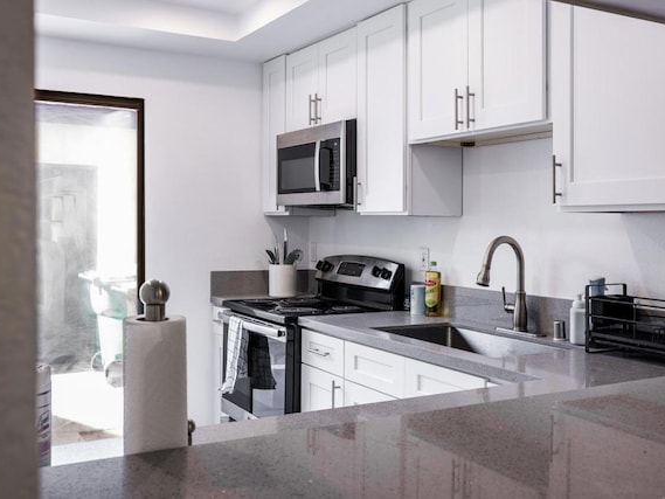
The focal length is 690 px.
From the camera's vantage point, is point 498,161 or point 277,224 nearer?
point 498,161

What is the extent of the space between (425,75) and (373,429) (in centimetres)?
223

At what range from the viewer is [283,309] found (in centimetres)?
341

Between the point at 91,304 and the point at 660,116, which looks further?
the point at 91,304

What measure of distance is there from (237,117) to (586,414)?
353 cm

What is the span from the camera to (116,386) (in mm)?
3920

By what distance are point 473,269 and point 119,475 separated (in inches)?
99.3

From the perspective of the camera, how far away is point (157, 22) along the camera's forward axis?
140 inches

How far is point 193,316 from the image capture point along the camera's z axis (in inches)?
160

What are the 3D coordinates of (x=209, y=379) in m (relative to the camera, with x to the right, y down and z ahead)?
(-0.73, 0.77, 4.10)

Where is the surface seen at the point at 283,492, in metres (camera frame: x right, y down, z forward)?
(-0.05, 0.23, 0.67)

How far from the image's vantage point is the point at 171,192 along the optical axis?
4021mm

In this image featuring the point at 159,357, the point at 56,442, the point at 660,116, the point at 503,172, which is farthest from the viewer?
the point at 56,442

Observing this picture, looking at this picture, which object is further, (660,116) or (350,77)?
(350,77)

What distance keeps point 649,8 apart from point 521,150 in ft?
6.02

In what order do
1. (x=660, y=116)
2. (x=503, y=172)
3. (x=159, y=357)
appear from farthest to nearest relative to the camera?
(x=503, y=172)
(x=660, y=116)
(x=159, y=357)

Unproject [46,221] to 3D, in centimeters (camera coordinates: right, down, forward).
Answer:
(-153, -15, 370)

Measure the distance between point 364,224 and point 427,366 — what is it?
1556 mm

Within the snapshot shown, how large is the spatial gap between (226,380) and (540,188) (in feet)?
6.39

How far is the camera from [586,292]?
2196 mm

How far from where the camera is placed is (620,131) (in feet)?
6.47

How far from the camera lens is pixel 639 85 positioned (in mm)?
1915

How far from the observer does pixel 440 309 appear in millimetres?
3238
